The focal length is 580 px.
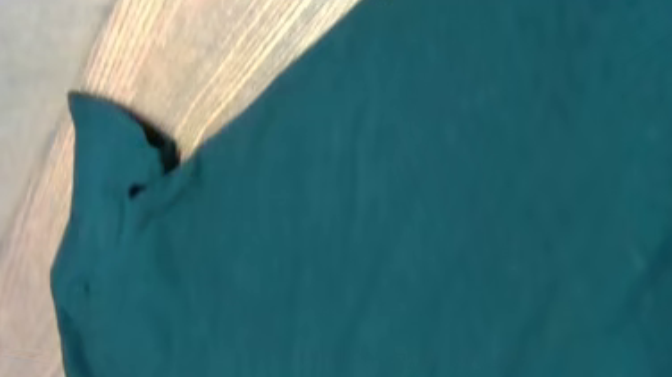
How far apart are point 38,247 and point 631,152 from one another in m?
0.581

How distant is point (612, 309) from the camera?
0.814 feet

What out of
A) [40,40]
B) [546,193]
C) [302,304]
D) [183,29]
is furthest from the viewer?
[40,40]

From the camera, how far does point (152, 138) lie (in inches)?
18.68

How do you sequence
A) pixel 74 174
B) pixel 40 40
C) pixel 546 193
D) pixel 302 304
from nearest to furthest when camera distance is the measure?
pixel 546 193 < pixel 302 304 < pixel 40 40 < pixel 74 174

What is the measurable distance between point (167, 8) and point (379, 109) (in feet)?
0.702

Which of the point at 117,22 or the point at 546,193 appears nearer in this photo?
the point at 546,193

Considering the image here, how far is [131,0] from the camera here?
479mm

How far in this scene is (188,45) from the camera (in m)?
0.435

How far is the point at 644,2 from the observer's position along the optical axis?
0.233m

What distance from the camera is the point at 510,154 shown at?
0.276 m

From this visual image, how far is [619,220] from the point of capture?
244mm

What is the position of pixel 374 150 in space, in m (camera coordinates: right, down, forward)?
(0.023, -0.021, 0.330)

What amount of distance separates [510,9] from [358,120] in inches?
4.14

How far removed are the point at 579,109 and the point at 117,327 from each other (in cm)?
44.1

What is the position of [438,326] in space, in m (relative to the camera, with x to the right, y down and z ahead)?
(0.056, 0.075, 0.309)

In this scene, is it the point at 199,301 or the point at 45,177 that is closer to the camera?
the point at 199,301

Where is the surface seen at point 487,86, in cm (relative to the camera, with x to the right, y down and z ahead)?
(7.5, -5.0, 28.2)

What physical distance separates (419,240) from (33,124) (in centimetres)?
41.7

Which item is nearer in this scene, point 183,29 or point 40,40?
point 183,29

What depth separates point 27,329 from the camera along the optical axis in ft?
2.156

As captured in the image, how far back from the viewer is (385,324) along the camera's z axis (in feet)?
1.091

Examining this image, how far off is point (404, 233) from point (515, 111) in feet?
0.299
